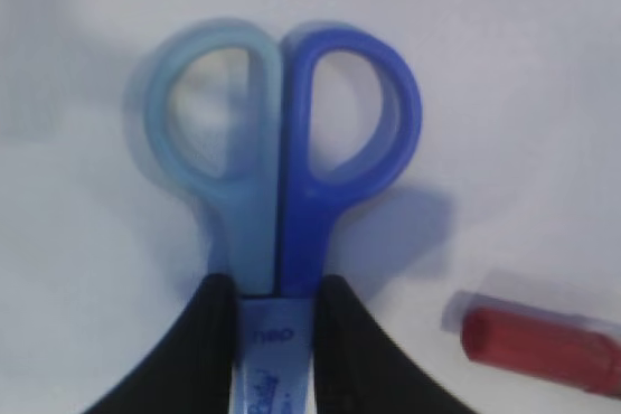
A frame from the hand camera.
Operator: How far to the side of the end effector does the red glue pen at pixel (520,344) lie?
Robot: 5.3 centimetres to the right, more or less.
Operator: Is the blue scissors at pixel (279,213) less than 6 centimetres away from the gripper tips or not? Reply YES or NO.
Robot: YES
